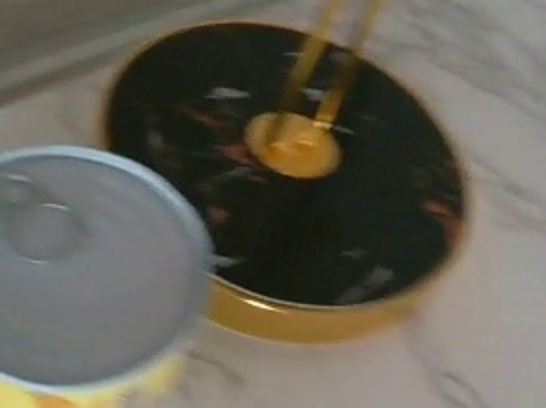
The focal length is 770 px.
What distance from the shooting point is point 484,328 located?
305mm

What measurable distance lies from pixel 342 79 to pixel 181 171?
0.097m

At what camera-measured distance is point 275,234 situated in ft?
0.912

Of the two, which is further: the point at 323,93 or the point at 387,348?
the point at 323,93

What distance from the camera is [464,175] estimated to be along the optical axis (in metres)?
0.324

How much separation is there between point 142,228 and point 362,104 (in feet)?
0.504

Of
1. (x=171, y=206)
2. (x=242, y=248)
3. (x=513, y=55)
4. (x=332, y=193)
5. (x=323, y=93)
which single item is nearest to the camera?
(x=171, y=206)

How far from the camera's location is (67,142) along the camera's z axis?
0.309 metres

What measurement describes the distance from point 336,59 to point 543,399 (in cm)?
16.4

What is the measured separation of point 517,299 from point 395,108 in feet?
0.311

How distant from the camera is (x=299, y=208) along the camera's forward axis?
28.8 cm

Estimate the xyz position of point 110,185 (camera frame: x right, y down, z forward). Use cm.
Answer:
(-4.5, -0.5, 21.5)

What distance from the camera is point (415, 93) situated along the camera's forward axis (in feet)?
1.276

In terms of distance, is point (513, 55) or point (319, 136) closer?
point (319, 136)

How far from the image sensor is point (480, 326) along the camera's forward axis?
0.305m

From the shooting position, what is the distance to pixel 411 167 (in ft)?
1.048

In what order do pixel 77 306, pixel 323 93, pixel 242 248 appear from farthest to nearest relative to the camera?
pixel 323 93
pixel 242 248
pixel 77 306

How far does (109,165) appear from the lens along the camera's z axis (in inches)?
8.57

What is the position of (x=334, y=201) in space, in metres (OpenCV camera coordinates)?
(0.023, -0.002, 0.295)

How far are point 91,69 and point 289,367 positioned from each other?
6.46 inches

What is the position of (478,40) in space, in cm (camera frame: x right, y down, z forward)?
(11.8, -9.4, 43.8)

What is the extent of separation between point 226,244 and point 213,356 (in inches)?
1.48

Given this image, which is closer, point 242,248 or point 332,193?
point 242,248
